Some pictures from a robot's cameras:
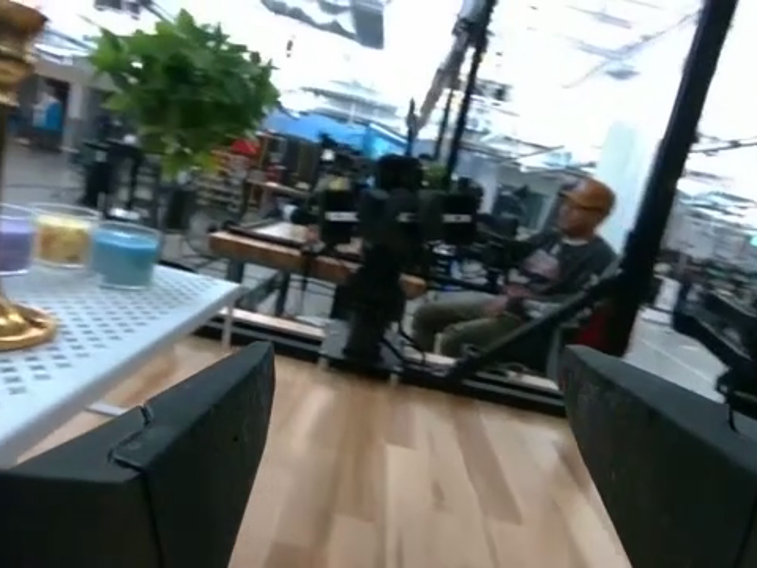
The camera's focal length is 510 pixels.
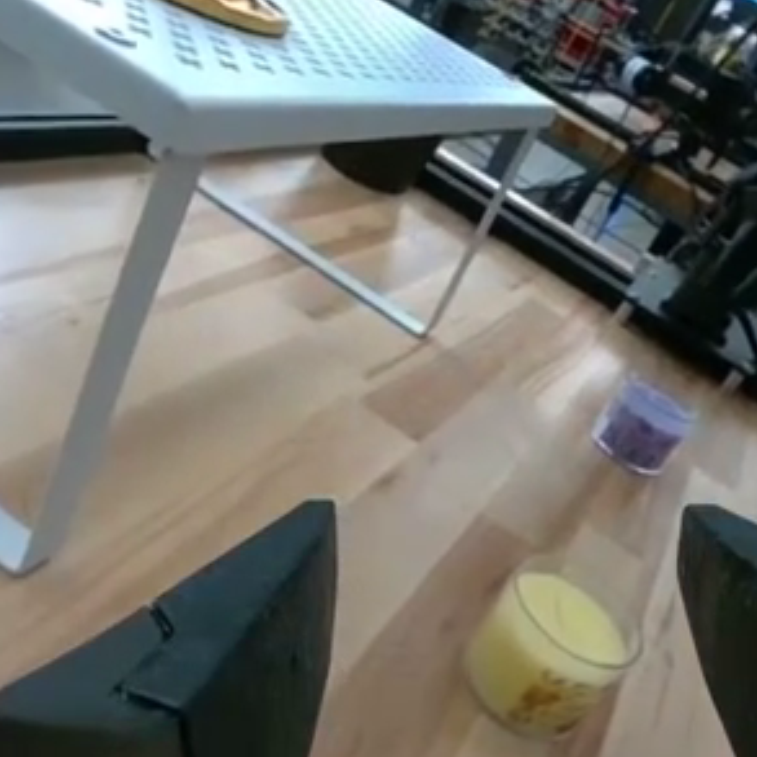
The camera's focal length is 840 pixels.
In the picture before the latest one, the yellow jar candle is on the left.
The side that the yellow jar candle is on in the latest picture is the right.
